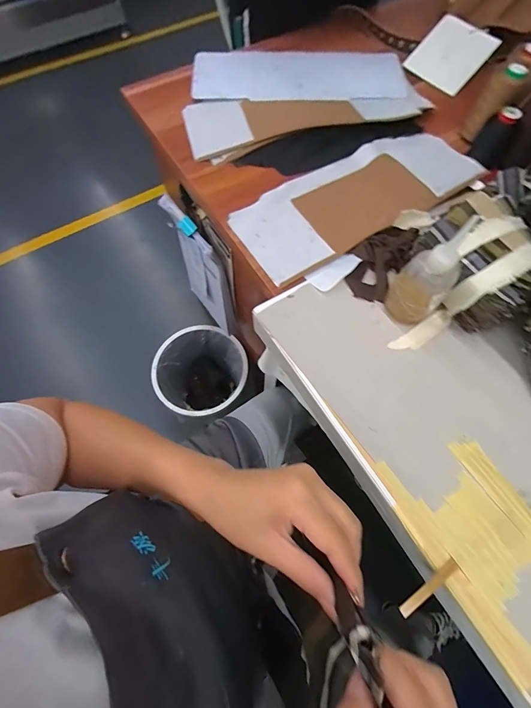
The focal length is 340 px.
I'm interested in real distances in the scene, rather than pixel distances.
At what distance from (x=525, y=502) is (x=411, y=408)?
0.16 m

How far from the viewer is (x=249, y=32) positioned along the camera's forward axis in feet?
2.58

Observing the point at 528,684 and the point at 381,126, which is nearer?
the point at 528,684

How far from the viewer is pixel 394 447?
1.369 ft

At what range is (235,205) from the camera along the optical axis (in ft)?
1.85

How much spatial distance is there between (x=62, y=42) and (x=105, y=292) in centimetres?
129.5

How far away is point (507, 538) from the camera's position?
0.37 metres

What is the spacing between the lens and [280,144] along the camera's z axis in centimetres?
61.3

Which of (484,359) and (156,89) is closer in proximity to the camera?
(484,359)

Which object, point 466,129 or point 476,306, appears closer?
point 476,306

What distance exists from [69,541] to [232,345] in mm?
802

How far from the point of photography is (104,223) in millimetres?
1412

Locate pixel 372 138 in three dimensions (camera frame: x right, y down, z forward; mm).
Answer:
(193, -389, 621)

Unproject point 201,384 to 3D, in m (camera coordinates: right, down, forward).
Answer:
(-0.211, 0.102, 1.137)

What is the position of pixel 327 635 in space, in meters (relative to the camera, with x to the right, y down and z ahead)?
(0.041, 0.186, 0.227)

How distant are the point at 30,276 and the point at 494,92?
1552 millimetres

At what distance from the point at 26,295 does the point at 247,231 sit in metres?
1.28

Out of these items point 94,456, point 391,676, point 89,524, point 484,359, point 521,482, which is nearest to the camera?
point 391,676

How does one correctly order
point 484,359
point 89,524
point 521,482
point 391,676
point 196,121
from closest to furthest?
point 391,676 → point 89,524 → point 521,482 → point 484,359 → point 196,121

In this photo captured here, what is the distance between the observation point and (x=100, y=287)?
59.33 inches

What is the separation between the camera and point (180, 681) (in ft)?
0.70

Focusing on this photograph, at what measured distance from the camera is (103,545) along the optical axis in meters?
0.22

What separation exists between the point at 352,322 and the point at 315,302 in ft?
0.20
